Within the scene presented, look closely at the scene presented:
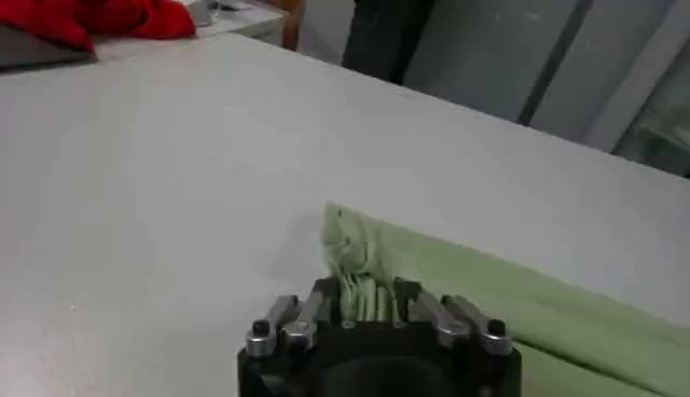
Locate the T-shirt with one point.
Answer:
(362, 270)

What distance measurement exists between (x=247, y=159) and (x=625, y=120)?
5.092ft

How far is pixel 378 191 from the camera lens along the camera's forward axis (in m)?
0.349

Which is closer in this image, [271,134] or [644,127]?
[271,134]

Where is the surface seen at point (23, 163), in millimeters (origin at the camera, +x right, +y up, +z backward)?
(-257, 31, -281)

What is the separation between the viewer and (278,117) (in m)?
0.435

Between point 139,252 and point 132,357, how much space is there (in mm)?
75

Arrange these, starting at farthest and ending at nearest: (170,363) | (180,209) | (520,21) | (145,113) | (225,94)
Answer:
(520,21), (225,94), (145,113), (180,209), (170,363)

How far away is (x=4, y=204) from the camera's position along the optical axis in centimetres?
24.4

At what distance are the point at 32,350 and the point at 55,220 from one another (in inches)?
3.94

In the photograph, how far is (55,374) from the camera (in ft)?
0.557

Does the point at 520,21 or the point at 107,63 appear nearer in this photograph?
the point at 107,63

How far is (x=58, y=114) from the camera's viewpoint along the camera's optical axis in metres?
0.344

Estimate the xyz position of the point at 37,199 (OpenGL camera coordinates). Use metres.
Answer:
(-0.223, 0.003, -0.254)

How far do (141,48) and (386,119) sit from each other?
385 mm

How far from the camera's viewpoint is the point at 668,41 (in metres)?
1.241

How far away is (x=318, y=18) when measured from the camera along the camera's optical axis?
1784 mm

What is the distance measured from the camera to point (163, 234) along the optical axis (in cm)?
25.2
